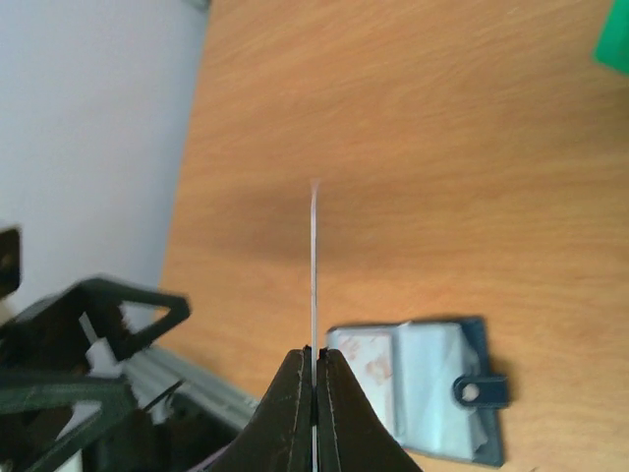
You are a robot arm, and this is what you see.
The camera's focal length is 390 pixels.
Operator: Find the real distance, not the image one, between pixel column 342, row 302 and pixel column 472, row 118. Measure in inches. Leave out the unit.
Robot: 8.3
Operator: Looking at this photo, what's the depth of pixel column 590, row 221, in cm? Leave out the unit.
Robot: 25.8
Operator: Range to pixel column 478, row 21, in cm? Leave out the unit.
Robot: 34.3
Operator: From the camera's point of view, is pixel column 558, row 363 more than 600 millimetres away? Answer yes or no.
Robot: no
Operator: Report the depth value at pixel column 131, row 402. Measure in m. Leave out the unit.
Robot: 0.184
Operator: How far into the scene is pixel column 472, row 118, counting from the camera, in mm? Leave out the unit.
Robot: 330
